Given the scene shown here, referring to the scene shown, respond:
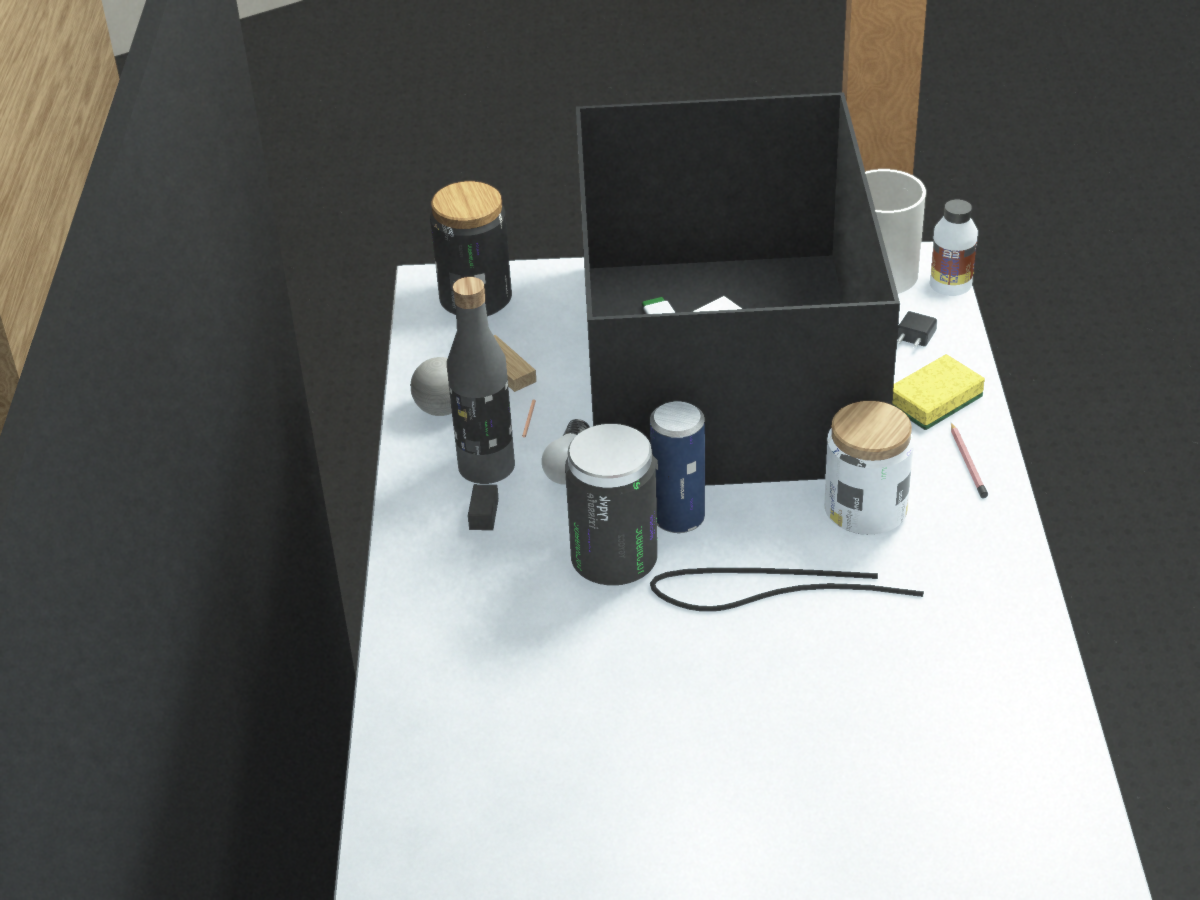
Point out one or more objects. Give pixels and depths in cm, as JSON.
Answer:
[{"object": "jar", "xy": [868, 467], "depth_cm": 185.1}, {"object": "block", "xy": [483, 507], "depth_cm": 193.5}]

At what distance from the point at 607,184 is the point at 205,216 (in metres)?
0.520

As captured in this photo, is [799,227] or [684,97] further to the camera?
[684,97]

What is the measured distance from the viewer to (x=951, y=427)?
2028 millimetres

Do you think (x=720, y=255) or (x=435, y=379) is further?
(x=720, y=255)

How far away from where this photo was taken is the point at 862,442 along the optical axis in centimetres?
185.0

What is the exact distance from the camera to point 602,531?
182.1cm

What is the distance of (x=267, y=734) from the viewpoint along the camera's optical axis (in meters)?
2.080

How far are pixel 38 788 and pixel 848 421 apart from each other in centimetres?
90.0

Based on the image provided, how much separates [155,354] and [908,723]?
29.12 inches

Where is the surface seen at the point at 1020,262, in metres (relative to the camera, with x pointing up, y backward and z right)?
(0.367, -3.757, 0.823)

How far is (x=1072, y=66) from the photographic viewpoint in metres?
4.327

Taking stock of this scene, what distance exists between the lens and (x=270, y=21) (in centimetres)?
463.5

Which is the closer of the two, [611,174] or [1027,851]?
[1027,851]

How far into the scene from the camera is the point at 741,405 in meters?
1.913

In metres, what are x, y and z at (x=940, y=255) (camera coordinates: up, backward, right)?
(0.222, -2.188, 0.388)

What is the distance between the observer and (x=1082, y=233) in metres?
3.825

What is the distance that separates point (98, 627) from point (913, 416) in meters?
0.949
